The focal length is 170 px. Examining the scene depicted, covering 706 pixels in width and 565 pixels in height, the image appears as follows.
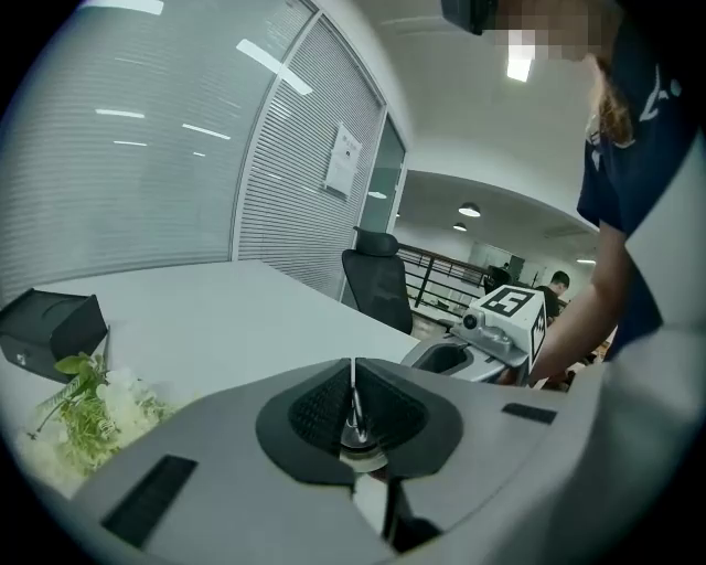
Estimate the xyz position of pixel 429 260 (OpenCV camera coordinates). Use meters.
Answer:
(1.158, -0.267, 2.324)

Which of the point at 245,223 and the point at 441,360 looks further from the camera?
the point at 245,223

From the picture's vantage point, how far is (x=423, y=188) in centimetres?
312.8

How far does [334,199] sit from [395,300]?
837mm

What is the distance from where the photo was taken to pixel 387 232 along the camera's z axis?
2305 mm

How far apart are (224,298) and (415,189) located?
384.7 centimetres

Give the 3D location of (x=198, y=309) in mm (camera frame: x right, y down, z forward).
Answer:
(-359, 72, 306)

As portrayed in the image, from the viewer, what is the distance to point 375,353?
1.120ft

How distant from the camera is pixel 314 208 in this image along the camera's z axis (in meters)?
1.03

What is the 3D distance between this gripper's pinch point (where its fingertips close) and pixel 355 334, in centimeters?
29.4

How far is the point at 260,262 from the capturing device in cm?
76.0

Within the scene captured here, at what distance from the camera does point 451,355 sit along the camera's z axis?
0.17m

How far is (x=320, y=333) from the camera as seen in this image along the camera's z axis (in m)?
0.36

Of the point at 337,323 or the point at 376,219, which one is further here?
the point at 376,219

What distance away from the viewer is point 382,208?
6.290 ft

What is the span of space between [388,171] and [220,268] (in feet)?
6.48

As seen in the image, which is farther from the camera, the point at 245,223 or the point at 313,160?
the point at 313,160

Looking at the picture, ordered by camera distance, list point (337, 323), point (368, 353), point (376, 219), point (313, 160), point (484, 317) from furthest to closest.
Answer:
point (376, 219) > point (313, 160) > point (337, 323) > point (368, 353) > point (484, 317)

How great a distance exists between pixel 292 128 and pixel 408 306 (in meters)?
1.22

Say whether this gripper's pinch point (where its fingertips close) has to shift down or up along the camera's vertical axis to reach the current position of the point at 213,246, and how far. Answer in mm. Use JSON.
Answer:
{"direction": "up", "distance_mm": 195}

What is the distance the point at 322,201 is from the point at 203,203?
0.73 m

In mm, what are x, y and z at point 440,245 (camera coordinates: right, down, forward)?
(1838, -690, 3158)

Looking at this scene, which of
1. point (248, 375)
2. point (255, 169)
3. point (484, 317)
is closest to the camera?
point (484, 317)

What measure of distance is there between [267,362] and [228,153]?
0.80m

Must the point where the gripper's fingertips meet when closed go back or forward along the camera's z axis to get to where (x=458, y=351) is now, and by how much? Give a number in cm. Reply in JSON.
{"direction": "forward", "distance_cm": 5.1}

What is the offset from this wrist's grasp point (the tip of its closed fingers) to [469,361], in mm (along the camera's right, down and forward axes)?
(108, 28, 24)

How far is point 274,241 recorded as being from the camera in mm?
864
